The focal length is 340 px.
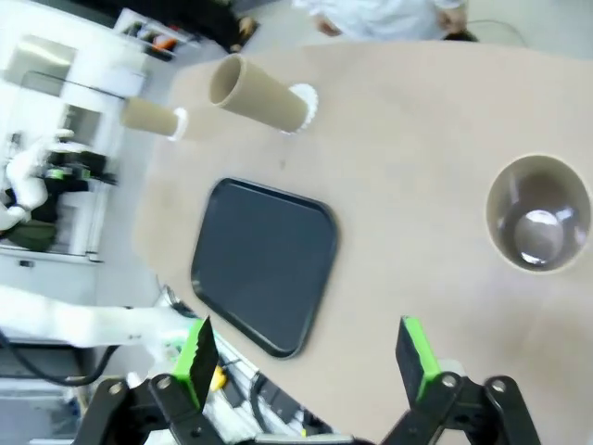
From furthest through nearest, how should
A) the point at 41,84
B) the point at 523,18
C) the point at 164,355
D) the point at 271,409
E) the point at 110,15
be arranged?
the point at 110,15 → the point at 41,84 → the point at 523,18 → the point at 164,355 → the point at 271,409

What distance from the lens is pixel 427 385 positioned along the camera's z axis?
0.304 ft

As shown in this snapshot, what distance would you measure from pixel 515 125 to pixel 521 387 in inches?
12.25

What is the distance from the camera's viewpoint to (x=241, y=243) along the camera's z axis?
0.626 metres

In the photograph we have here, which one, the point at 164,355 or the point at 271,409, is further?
the point at 164,355

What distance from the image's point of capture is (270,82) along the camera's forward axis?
0.470m

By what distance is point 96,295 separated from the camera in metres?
3.694

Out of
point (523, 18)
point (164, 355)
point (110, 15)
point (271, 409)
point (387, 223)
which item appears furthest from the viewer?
point (110, 15)

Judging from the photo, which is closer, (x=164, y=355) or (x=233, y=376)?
(x=233, y=376)

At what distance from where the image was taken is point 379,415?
1.331 ft

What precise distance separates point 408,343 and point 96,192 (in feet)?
13.862

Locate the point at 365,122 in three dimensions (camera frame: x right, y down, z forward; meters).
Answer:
(0.098, -0.166, 0.478)

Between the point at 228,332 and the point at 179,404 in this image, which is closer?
the point at 179,404

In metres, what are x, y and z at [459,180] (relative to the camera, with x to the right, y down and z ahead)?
(0.197, -0.066, 0.381)

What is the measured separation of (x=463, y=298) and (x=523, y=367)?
11.4cm

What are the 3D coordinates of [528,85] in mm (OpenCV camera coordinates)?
(288, -186, 324)

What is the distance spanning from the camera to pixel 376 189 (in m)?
0.456

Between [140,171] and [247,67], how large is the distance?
304.8cm

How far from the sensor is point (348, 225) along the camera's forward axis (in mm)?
479

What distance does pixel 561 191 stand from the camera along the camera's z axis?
0.231m

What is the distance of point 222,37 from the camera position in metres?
2.088

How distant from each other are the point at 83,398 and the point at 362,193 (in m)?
3.489

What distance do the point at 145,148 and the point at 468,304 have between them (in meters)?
3.316
